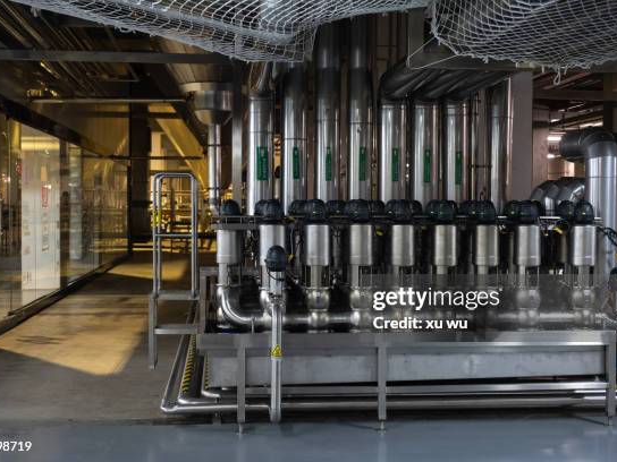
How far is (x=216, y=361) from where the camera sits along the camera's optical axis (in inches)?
160

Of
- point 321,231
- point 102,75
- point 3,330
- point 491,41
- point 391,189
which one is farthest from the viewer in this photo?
point 102,75

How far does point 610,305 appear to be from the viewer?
4785mm

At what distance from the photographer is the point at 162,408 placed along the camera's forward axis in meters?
3.97

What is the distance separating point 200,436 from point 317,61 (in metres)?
3.18

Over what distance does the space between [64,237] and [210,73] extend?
4109 mm

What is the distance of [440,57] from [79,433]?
299 cm

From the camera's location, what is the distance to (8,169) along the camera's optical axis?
6927mm

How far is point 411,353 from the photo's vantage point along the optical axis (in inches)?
165

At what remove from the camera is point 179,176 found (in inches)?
177

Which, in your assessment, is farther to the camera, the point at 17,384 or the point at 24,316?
the point at 24,316

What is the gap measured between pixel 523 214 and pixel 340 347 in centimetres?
150

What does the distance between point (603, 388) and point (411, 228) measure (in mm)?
1509

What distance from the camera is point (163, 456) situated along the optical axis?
351 cm

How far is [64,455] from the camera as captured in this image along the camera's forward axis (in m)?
3.49

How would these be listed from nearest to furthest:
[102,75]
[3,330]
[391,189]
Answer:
[391,189]
[3,330]
[102,75]

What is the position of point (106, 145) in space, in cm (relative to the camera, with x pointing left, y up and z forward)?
(372, 157, 1253)

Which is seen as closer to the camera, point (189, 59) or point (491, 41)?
point (491, 41)

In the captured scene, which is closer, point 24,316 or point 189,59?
point 189,59

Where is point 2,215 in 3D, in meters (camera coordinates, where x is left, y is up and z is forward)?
(3.01, 0.15, 6.70)

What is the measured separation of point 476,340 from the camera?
4189 mm

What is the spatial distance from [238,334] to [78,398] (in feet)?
4.53

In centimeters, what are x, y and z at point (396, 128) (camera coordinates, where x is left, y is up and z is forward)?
(-71, 83, 557)
